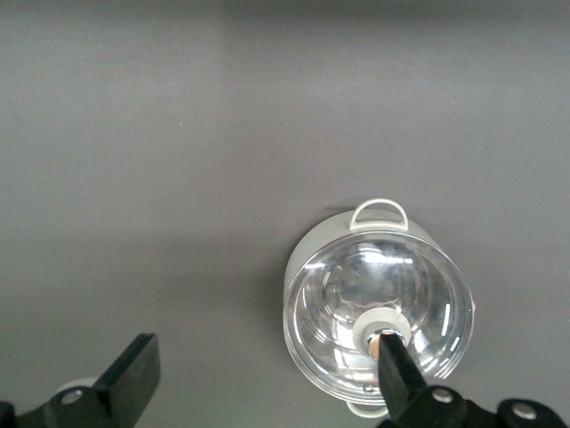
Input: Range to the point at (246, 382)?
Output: About 64.9 centimetres
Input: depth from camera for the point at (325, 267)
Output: About 54.9 centimetres
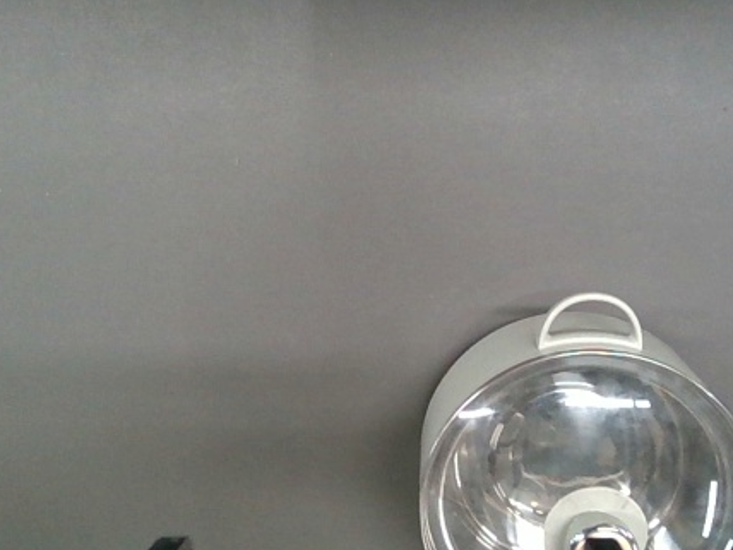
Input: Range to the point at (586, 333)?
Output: About 45.3 centimetres
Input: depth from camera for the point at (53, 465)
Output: About 64.0 centimetres
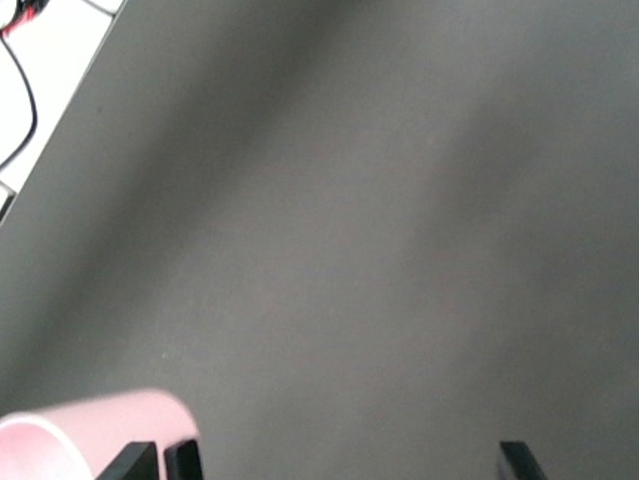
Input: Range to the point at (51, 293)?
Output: About 70.2 centimetres
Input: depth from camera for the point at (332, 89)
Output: About 60.0 centimetres
